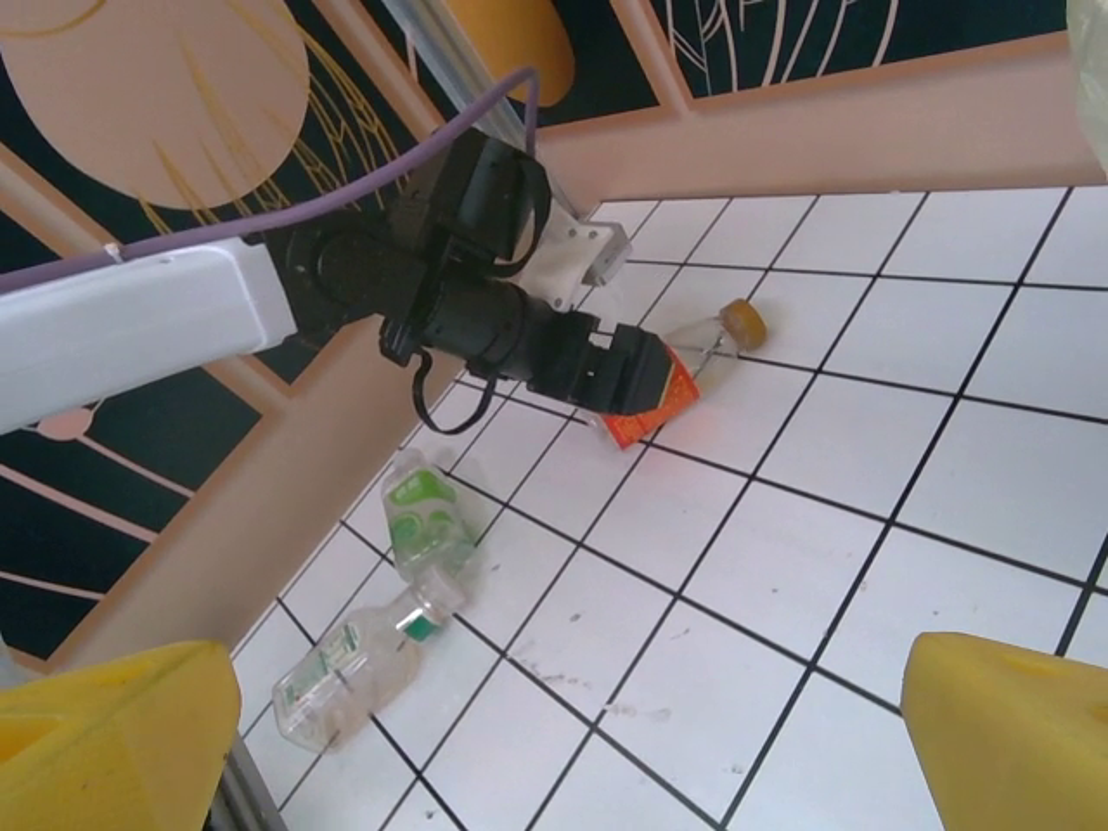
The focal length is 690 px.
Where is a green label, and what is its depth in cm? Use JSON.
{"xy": [421, 485], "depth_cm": 59.8}
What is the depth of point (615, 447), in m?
0.578
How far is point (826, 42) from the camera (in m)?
0.524
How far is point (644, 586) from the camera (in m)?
0.478
